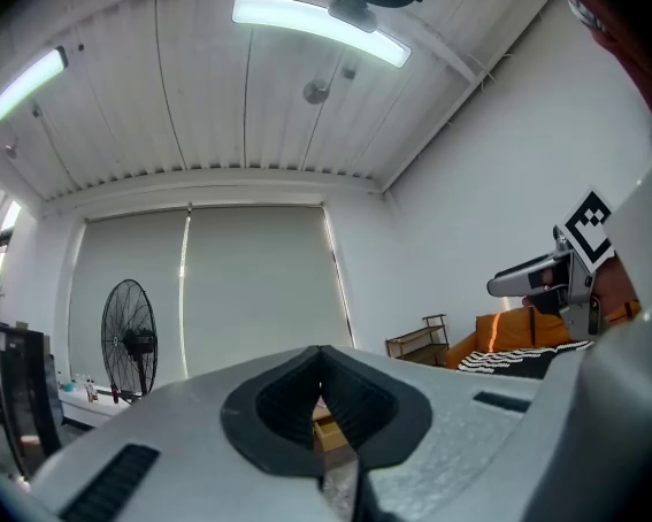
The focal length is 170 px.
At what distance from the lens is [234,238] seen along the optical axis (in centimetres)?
181.3

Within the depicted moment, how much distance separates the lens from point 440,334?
72.81 inches

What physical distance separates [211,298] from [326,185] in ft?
6.421

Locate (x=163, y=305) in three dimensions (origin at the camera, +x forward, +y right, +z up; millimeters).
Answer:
(1292, -1616, -451)

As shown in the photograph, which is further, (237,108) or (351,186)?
(351,186)

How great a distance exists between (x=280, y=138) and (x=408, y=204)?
6.170ft

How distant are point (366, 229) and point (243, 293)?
1.718 metres

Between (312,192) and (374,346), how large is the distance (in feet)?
6.598

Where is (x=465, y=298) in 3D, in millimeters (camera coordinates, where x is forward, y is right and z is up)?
(1632, 1540, -407)

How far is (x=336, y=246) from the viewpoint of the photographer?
7.073 ft

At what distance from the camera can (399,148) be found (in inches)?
82.17

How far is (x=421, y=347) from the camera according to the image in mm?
1879

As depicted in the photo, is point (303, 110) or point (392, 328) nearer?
point (303, 110)

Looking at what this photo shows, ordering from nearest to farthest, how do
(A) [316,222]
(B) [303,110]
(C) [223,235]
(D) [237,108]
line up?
(D) [237,108]
(B) [303,110]
(C) [223,235]
(A) [316,222]

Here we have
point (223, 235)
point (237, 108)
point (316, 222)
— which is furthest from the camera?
point (316, 222)

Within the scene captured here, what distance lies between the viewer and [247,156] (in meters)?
1.740

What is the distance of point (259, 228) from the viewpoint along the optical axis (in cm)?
197.1

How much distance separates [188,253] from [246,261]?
67.5cm

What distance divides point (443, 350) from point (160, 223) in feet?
11.892

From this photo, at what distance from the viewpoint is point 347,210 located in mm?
2300

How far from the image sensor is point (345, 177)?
7.841ft

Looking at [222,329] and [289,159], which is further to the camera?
[289,159]

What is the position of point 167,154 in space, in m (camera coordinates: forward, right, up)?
(1.289, -1.737, 1.202)
